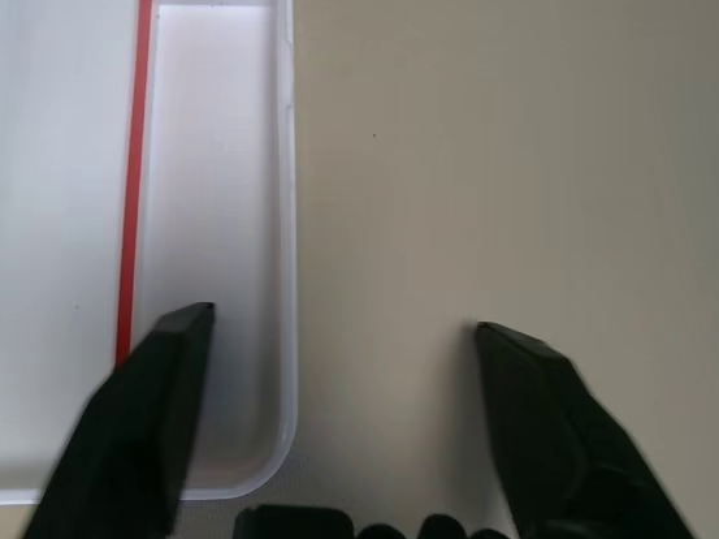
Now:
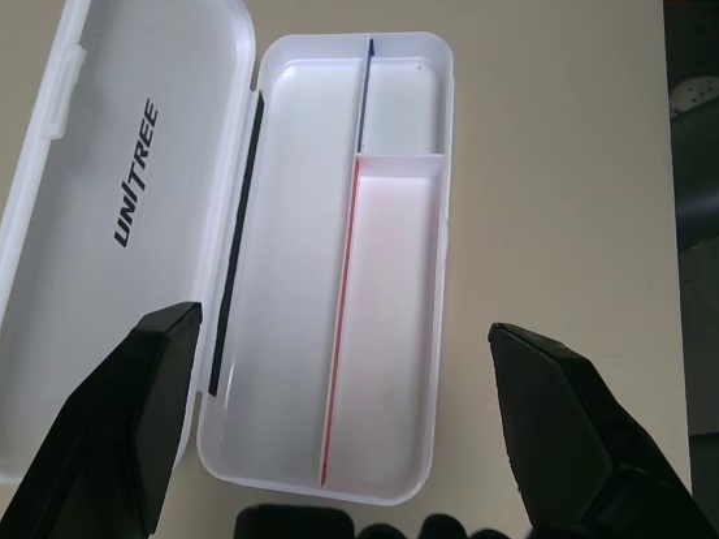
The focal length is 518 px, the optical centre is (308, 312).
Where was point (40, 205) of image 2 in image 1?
out of view
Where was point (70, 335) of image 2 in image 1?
out of view
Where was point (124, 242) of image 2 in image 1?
out of view
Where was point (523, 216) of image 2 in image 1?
[635, 356]
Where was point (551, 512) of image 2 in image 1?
on the gripper
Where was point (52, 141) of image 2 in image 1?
out of view
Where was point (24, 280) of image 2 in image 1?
out of view
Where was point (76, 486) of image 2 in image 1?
on the gripper
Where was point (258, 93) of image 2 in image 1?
out of view
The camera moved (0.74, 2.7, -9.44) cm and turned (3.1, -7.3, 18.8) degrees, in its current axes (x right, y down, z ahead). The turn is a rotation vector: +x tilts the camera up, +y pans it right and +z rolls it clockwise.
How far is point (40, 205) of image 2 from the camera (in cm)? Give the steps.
In image 1: out of view, so can't triangulate
Depth ≈ 13.7 cm
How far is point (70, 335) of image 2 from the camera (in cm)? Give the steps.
In image 1: out of view, so can't triangulate
Depth ≈ 14.6 cm
